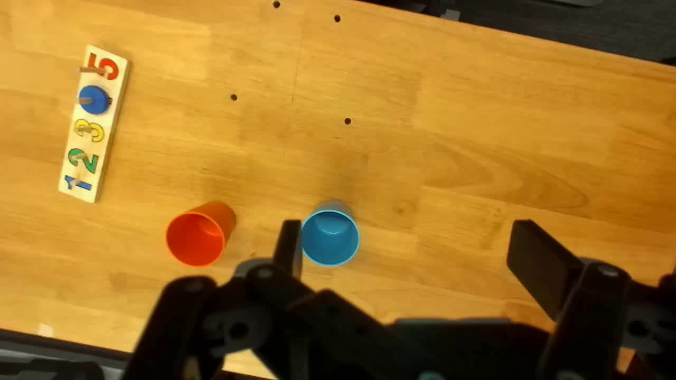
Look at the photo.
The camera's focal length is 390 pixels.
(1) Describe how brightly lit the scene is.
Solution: Brightly lit
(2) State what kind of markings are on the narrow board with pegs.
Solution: Colourful numbers
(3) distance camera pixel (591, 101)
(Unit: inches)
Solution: Around 20.1 in.
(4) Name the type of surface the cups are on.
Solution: A wooden tabletop
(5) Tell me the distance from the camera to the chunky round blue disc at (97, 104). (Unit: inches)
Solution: Around 21.0 in.
